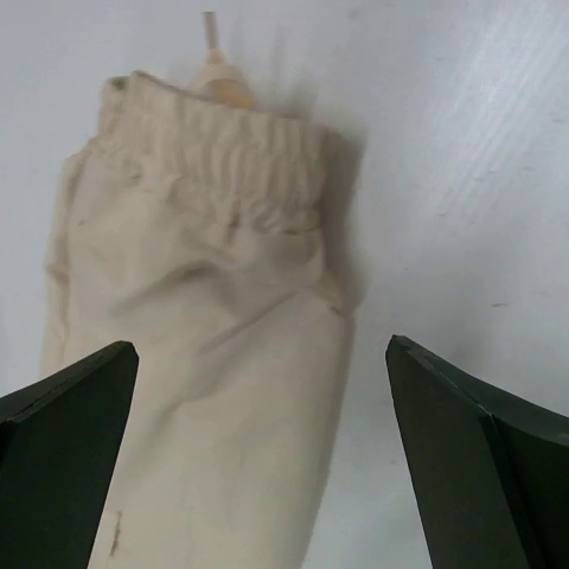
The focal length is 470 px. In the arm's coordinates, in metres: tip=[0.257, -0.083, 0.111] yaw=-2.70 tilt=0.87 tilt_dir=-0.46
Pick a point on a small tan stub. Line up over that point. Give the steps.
Small tan stub: at (213, 53)
Spot straight below the gripper: (379, 292)
Gap right in the image ≈ -0.092 m
Gap up in the image ≈ 0.115 m
Image right, in the arm's axes = (cos(yaw), sin(yaw)) = (cos(-2.70), sin(-2.70)) = (-0.904, -0.427)
Image up, in the arm's axes = (-sin(yaw), cos(yaw)) = (0.427, -0.904)
Move = gap right * image right + gap up * image up = -0.092 * (-0.904, -0.427) + 0.115 * (0.427, -0.904) = (0.132, -0.065) m
New position = tip + move = (0.257, -0.083) + (0.132, -0.065) = (0.389, -0.148) m
Length of the move = sqrt(0.132^2 + (-0.065)^2) = 0.147 m
Lined up already (within 0.02 m)? 0.147 >= 0.02, so no
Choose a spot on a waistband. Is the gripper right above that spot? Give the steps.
Waistband: at (228, 148)
Spot straight below the gripper: (379, 292)
Gap right in the image ≈ -0.043 m
Gap up in the image ≈ 0.064 m
Image right, in the arm's axes = (cos(yaw), sin(yaw)) = (cos(-2.70), sin(-2.70)) = (-0.904, -0.427)
Image up, in the arm's axes = (-sin(yaw), cos(yaw)) = (0.427, -0.904)
Move = gap right * image right + gap up * image up = -0.043 * (-0.904, -0.427) + 0.064 * (0.427, -0.904) = (0.066, -0.039) m
New position = tip + move = (0.257, -0.083) + (0.066, -0.039) = (0.323, -0.122) m
Length of the move = sqrt(0.066^2 + (-0.039)^2) = 0.077 m
Lined up (within 0.02 m)? 0.077 >= 0.02, so no
